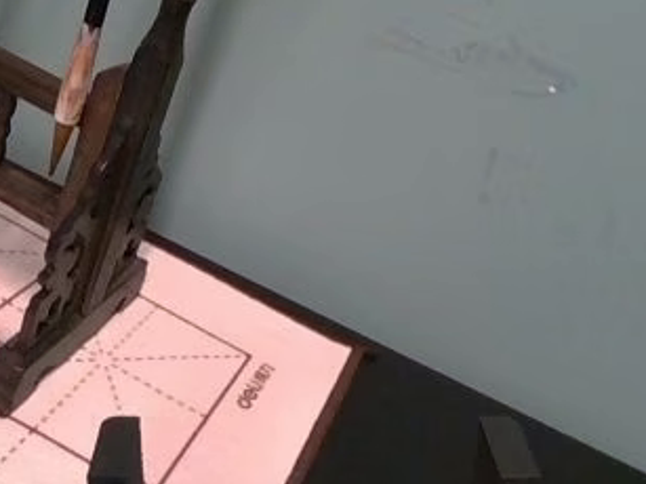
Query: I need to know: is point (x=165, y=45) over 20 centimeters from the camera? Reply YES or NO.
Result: YES.
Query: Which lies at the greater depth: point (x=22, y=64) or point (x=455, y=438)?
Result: Point (x=455, y=438), by depth.
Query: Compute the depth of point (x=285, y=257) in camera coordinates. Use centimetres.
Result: Estimated at 43.7 centimeters.
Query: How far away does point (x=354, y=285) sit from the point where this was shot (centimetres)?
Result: Around 43.6 centimeters.
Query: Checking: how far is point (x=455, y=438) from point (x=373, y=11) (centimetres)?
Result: Around 19.9 centimeters.
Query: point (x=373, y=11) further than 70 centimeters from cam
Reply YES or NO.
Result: NO.
